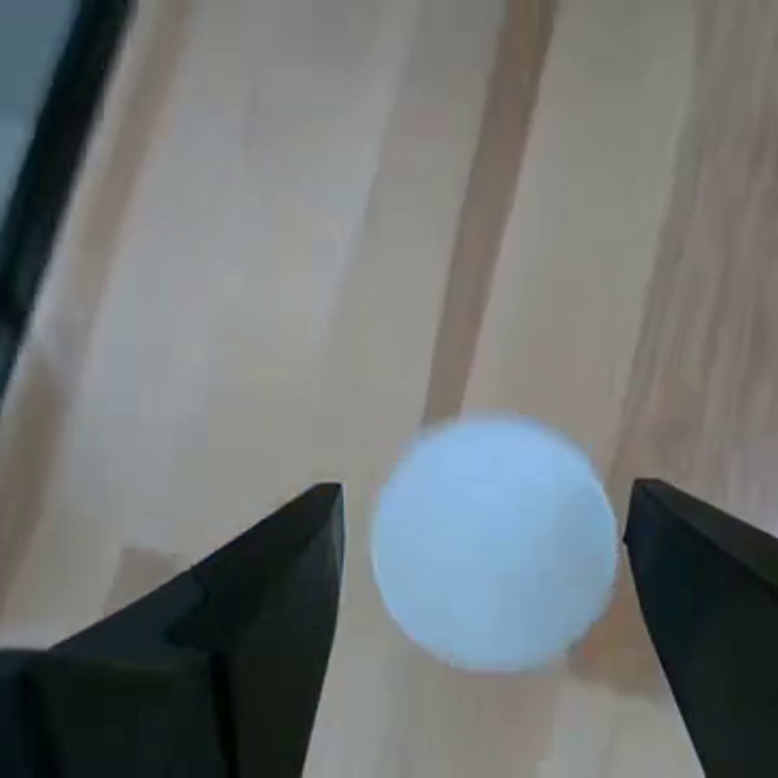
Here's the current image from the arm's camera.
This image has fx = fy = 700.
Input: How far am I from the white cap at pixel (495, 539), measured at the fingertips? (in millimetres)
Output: 8mm
